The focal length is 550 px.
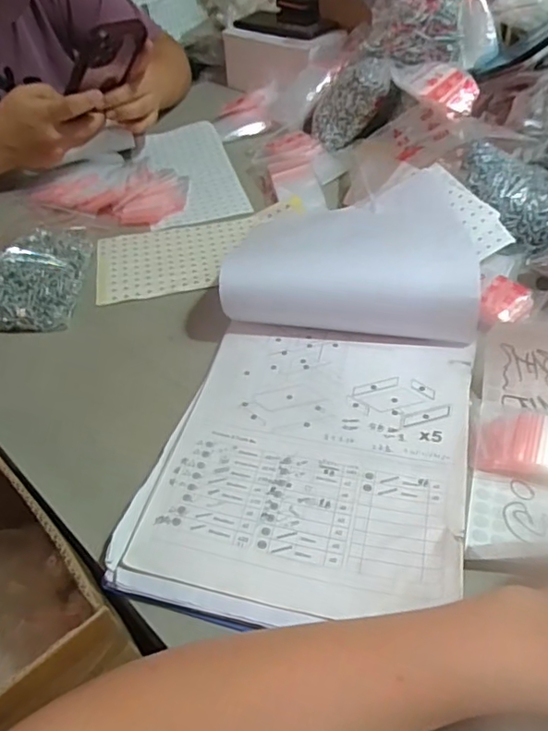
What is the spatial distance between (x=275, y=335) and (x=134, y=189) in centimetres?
30.0

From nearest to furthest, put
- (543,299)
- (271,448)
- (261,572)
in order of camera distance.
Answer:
(261,572) < (271,448) < (543,299)

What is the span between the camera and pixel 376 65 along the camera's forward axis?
69.5 cm

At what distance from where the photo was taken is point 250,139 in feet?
2.535

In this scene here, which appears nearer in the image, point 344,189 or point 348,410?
point 348,410

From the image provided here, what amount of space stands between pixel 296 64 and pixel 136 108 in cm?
24.8

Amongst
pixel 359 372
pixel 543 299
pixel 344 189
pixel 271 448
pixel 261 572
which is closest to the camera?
pixel 261 572

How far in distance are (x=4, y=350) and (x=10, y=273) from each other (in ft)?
0.278

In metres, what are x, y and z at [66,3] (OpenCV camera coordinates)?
(-0.292, -0.505, 0.814)

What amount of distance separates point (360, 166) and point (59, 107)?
34.4 centimetres

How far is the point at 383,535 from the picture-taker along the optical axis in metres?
0.354

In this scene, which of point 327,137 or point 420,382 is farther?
point 327,137

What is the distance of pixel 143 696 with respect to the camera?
0.820 ft

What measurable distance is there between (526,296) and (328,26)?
0.596 m

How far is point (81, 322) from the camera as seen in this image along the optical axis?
532mm

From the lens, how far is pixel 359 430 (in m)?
0.418

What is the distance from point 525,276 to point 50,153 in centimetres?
54.9

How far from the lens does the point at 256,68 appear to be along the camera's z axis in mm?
850

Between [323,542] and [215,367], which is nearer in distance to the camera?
[323,542]

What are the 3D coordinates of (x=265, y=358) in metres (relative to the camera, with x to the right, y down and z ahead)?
(-0.008, -0.005, 0.473)

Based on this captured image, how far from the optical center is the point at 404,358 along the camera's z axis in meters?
0.465

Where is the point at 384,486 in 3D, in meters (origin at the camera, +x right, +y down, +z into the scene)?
(0.077, 0.085, 0.381)

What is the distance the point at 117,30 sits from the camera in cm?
59.2
